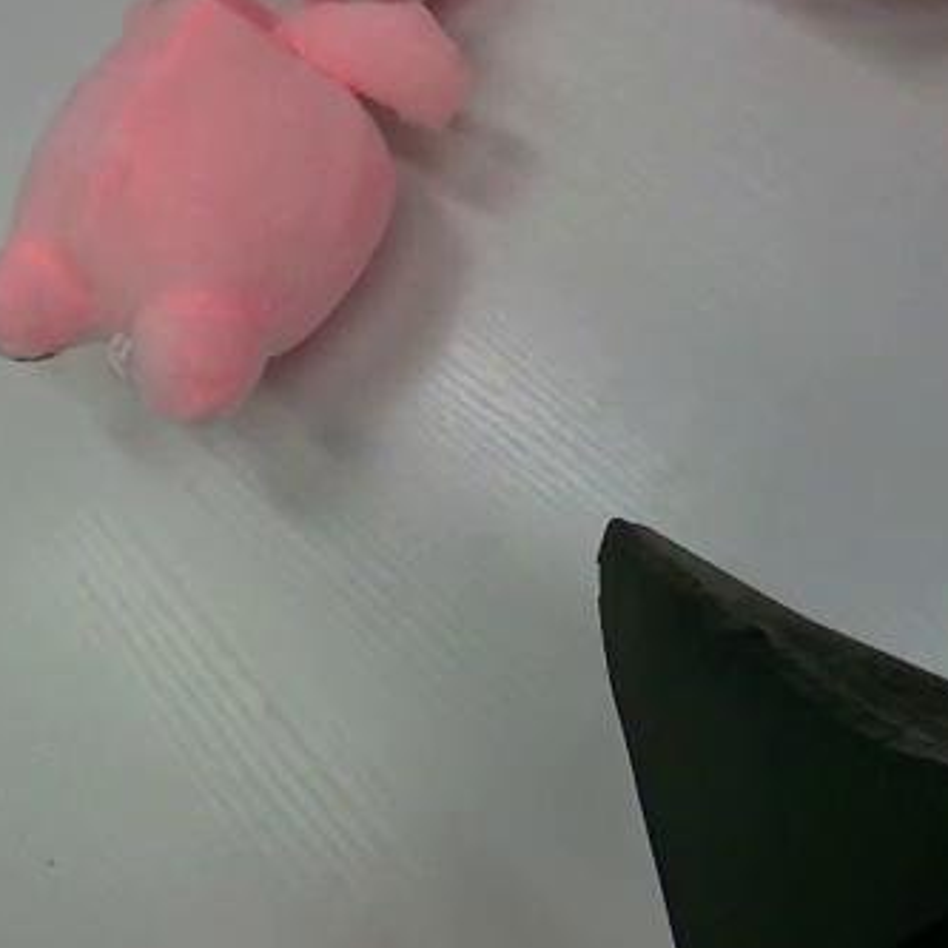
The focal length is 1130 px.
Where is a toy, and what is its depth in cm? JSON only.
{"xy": [206, 189], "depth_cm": 29.8}
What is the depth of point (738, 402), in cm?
30.2
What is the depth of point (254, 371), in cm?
30.2
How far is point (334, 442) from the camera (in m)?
0.344
